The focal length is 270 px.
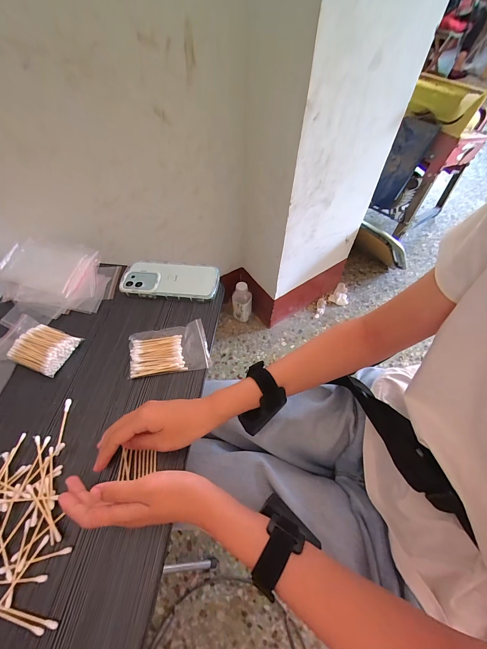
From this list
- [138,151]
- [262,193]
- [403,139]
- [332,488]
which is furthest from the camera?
[403,139]

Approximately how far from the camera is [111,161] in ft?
1.800

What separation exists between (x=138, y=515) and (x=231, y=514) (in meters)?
0.087

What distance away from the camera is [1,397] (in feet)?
1.236

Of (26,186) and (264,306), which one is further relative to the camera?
(264,306)

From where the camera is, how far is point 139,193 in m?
0.607

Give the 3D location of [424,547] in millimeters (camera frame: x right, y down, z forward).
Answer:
(202, 249, 303)

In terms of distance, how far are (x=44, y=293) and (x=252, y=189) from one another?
49.0cm

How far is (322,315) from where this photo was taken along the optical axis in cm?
104.2

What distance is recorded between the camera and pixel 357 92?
0.507m

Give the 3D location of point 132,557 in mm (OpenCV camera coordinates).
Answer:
(-124, 261, 302)

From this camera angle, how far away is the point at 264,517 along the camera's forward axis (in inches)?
10.92

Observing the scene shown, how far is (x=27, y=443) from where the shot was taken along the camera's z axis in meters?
0.342

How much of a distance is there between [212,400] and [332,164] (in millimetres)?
590

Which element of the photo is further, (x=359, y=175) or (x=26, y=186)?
(x=359, y=175)

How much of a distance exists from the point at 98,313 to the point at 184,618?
27.75 inches

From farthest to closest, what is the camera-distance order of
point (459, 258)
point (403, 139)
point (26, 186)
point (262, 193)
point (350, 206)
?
point (403, 139)
point (350, 206)
point (262, 193)
point (26, 186)
point (459, 258)

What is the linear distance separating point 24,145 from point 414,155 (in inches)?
45.39

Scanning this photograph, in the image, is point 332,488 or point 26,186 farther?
point 26,186

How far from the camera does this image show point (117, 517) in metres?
0.253

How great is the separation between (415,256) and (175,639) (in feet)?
4.926

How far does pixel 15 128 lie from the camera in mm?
411

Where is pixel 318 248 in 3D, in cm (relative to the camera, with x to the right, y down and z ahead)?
(22.7, -23.1, 82.0)
